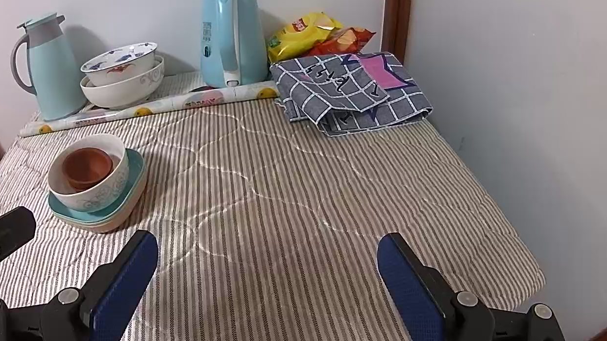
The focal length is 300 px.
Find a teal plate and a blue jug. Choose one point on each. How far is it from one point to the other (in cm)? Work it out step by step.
Teal plate: at (135, 160), depth ≈ 39.8 cm
Blue jug: at (233, 56), depth ≈ 52.7 cm
Gap in the image plane ≈ 22.4 cm
Depth gap = 52.7 - 39.8 = 12.9 cm
Distance = √(gap in the image plane² + depth gap²) = √(22.4² + 12.9²) = 25.8 cm
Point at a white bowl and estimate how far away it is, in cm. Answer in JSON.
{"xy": [97, 198], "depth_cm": 32.0}
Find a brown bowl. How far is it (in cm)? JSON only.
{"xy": [86, 166], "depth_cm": 37.1}
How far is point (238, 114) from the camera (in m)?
0.554
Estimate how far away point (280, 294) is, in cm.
28.8
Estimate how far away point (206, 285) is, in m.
0.296
